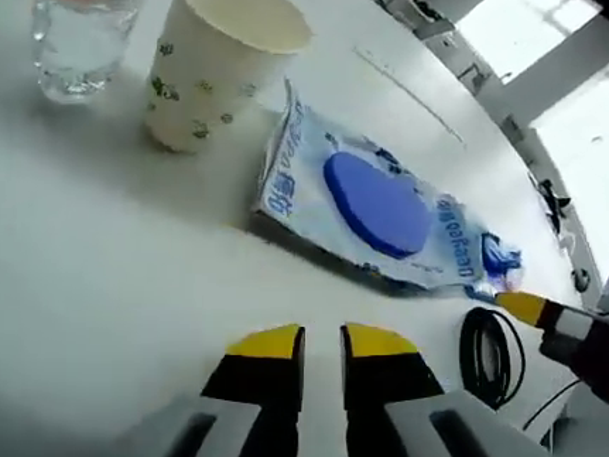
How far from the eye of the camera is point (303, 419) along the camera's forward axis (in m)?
0.123

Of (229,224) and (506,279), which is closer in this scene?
(229,224)

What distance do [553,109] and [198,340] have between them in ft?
10.961

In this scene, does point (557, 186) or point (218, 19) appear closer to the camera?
point (218, 19)

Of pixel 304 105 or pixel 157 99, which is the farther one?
pixel 304 105

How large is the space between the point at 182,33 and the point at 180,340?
119 mm

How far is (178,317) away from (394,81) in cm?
44.1

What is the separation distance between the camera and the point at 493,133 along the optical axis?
889 mm

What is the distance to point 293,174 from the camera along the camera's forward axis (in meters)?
0.171

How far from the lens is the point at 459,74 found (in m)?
3.013

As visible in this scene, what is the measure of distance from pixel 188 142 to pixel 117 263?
0.068m

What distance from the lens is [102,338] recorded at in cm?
9.2

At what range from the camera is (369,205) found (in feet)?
0.665

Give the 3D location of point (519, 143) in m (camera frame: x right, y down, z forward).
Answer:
(1.732, -0.640, 1.873)

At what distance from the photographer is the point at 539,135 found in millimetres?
2161

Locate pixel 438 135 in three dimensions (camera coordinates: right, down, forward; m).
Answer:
(0.210, -0.143, 0.416)

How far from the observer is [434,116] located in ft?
1.480
